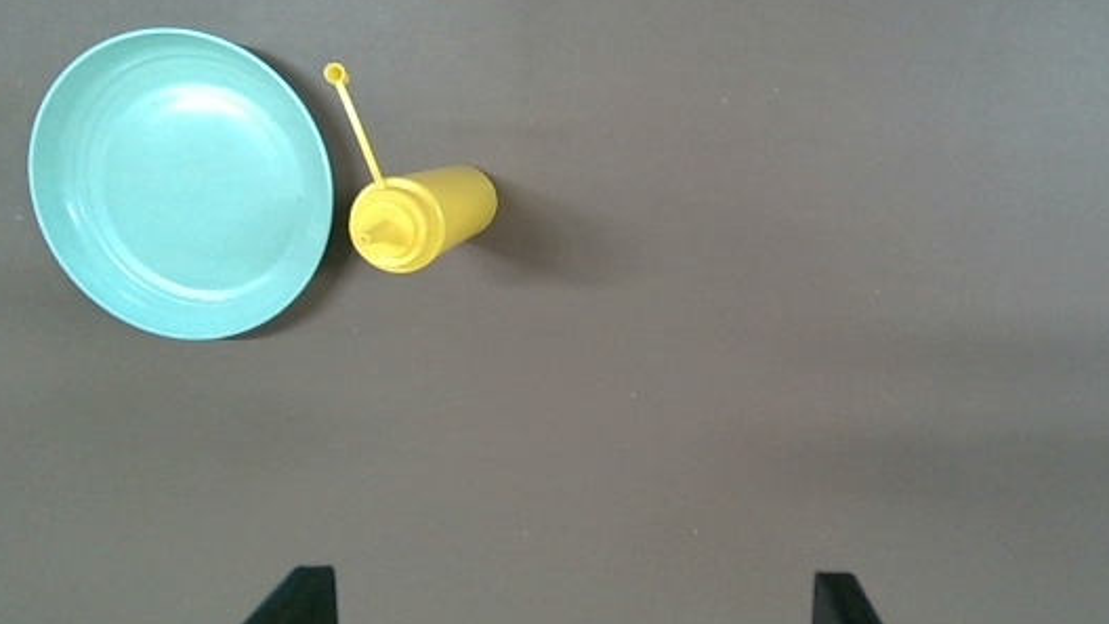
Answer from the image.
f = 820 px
What distance separates the mint-green plate from the camera? Reply in plain English. Answer: Maybe 53.4 centimeters.
Across, is the mint-green plate bigger than 40 centimeters? True or false? Answer: false
How distant is the mint-green plate near (x=179, y=188) from the yellow squeeze bottle near (x=425, y=217)? Reply in plain English. Answer: Close to 24.3 centimeters.
